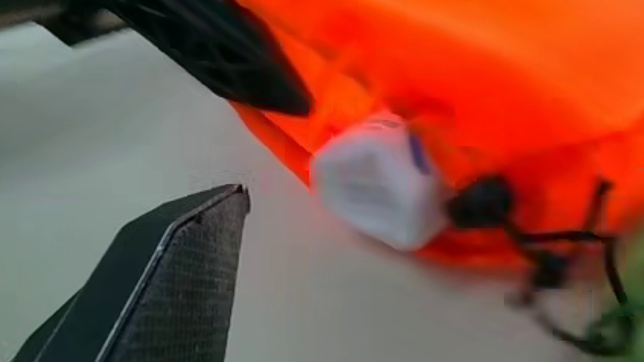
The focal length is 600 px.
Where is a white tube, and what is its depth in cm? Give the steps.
Position in the image: (375, 178)
Edge pixels: (344, 133), (420, 248)
Apparent span = √((420 - 344)² + (248 - 133)²) = 138 px
Physical span ≈ 4.0 cm
Distance = focal length × physical span / apparent span = 600 × 4.0 / 138 = 17.4 cm
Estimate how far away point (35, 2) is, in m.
0.169
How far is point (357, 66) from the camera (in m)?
0.169
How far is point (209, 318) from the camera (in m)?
0.081
